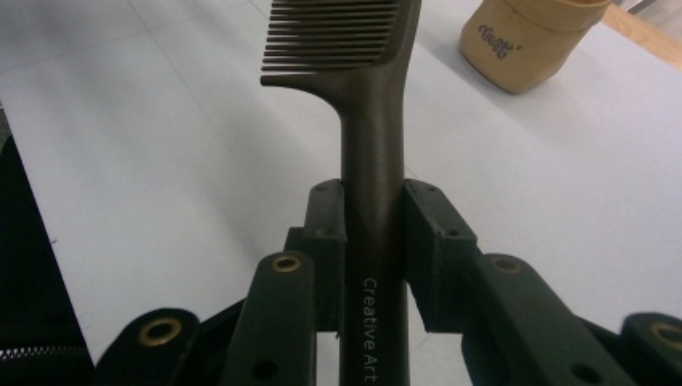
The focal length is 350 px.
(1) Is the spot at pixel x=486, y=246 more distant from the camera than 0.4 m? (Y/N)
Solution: N.
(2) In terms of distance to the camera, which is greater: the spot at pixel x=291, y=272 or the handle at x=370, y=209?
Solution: handle at x=370, y=209
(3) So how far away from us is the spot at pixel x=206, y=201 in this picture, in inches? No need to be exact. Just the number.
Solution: 8
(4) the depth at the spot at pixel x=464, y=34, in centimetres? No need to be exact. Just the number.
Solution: 30
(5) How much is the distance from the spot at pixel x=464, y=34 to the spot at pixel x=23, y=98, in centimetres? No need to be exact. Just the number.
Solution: 33
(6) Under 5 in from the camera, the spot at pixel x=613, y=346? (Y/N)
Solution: Y.
